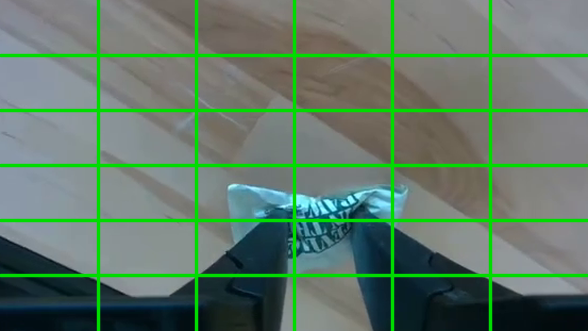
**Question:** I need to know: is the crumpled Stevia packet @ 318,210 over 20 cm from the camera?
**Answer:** No.

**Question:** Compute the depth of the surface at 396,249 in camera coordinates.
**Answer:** 7.7 cm.

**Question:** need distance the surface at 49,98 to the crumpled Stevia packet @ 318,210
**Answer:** 8.3 cm.

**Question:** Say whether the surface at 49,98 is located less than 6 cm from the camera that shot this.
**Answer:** No.

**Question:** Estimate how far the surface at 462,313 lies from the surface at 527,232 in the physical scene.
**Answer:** 7.5 cm.

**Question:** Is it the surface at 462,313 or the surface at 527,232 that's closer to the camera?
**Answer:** The surface at 462,313.

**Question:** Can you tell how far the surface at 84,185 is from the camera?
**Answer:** 10.8 cm.

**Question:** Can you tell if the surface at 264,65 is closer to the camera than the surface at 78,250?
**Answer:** Yes.

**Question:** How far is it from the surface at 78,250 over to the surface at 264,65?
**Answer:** 9.3 cm.

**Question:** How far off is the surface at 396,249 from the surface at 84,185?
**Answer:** 9.5 cm.

